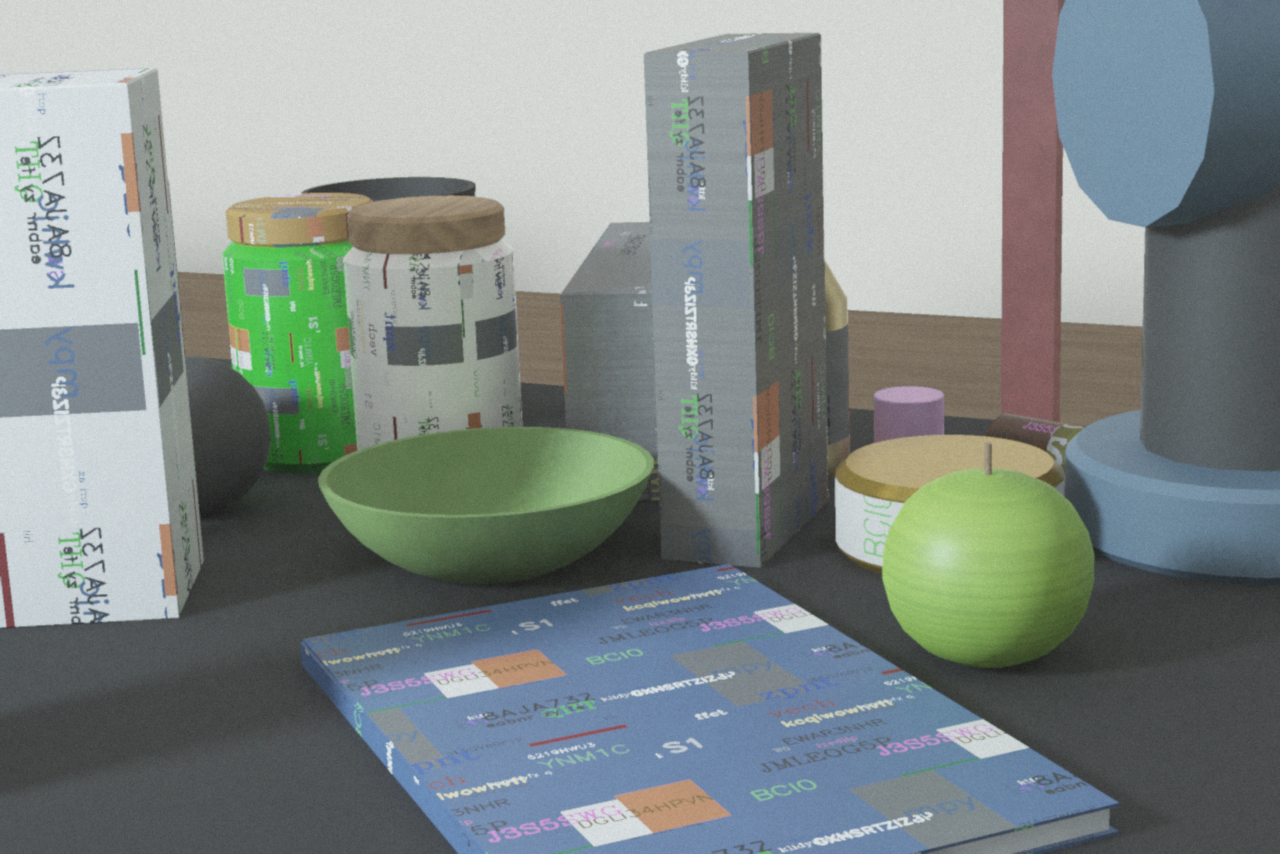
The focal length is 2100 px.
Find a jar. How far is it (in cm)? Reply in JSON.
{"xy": [294, 321], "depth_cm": 91.2}
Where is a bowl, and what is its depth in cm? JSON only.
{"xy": [487, 487], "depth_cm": 84.5}
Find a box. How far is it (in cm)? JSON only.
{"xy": [737, 292], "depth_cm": 75.6}
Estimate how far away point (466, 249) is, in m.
0.852
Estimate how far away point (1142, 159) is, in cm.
73.9
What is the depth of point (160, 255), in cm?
75.1
